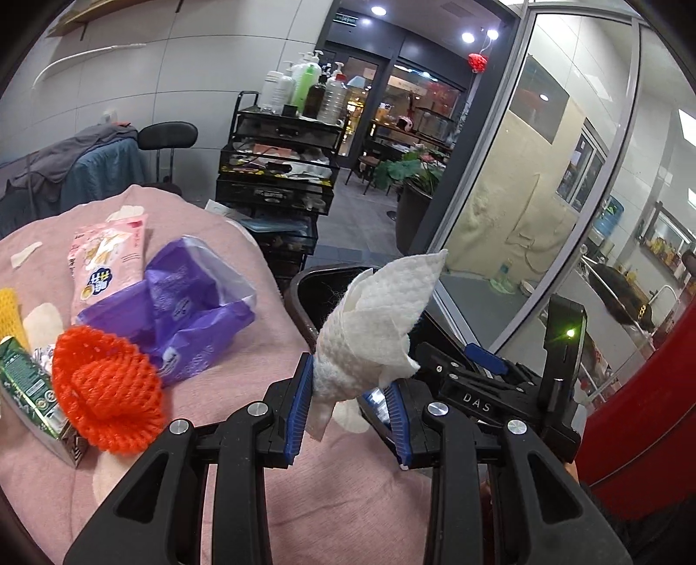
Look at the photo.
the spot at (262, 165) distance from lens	62.6 cm
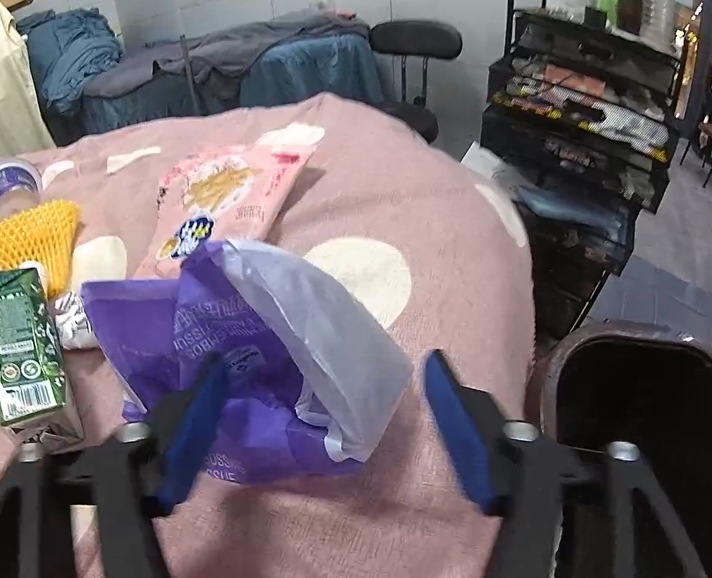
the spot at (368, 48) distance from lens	102.2 cm
